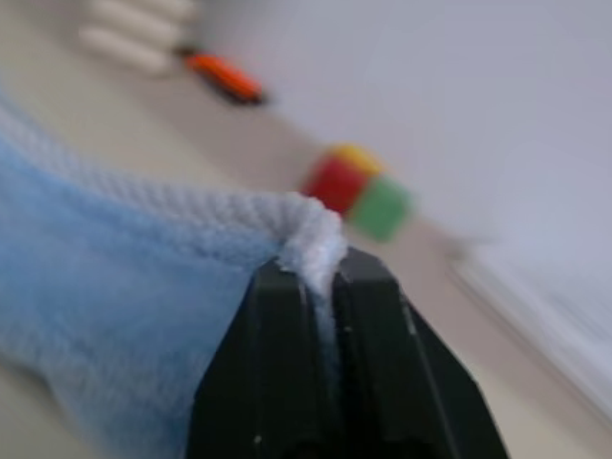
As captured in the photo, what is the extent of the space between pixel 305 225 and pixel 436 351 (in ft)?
0.115

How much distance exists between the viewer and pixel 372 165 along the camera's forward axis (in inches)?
18.59

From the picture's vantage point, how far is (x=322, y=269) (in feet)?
0.276

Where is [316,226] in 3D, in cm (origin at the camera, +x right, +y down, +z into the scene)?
(0.2, 0.0, 9.6)

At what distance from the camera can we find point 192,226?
0.119 m

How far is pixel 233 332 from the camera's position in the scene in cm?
7.1

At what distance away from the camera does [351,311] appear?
0.073m

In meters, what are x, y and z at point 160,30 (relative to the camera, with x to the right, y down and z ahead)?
(-0.134, -0.184, 0.512)

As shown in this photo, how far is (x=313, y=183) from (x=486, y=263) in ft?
0.518

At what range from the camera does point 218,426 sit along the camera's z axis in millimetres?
61

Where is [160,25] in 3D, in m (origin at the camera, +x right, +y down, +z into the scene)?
(-0.133, -0.188, 0.508)

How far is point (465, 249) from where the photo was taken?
0.493 meters

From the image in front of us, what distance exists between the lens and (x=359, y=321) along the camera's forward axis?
71 millimetres

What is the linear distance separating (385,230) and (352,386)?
0.425 metres

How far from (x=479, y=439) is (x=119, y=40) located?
511mm

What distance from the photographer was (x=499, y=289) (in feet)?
1.519

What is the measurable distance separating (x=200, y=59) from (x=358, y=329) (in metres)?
0.580

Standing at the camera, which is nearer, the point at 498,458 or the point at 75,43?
the point at 498,458

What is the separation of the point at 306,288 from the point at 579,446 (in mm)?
367
